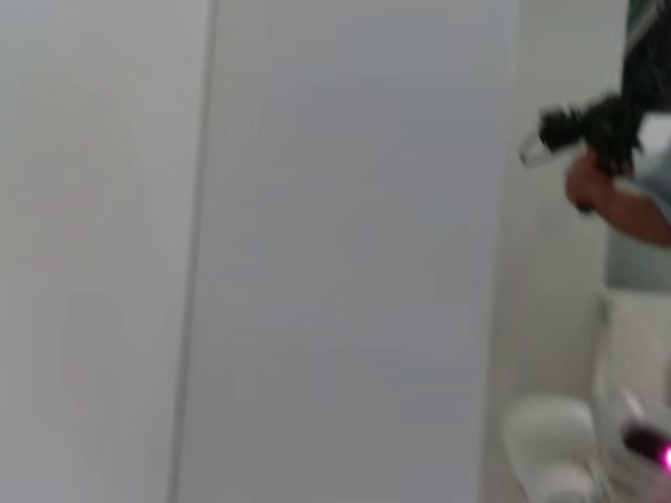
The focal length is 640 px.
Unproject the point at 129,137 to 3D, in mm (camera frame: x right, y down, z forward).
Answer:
(-179, -105, 579)

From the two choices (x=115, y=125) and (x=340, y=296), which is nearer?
(x=115, y=125)

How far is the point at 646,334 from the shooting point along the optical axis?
5.638ft

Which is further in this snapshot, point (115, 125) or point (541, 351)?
point (541, 351)

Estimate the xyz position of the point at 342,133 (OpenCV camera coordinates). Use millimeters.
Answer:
(16, -144, 759)

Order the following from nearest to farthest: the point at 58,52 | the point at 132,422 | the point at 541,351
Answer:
1. the point at 58,52
2. the point at 132,422
3. the point at 541,351

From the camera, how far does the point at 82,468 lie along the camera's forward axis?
0.551 meters

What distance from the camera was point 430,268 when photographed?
0.771 meters

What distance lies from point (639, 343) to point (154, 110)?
5.011ft

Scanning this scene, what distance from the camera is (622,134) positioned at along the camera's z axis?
100.8cm

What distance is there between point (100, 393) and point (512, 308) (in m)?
1.312

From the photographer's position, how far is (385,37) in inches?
29.95

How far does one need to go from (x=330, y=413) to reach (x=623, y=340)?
1.241 meters

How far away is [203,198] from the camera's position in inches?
29.51

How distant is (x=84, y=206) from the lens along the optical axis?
516mm

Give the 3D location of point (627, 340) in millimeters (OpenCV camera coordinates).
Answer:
(798, 230, 1723)

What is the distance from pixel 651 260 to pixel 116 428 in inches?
77.45

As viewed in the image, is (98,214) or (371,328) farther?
(371,328)

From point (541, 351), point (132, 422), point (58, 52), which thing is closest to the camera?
point (58, 52)

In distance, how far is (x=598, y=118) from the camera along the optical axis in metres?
1.020

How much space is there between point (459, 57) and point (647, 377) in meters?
1.293

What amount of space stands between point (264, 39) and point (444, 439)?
0.522 m

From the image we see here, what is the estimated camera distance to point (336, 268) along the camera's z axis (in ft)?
2.499
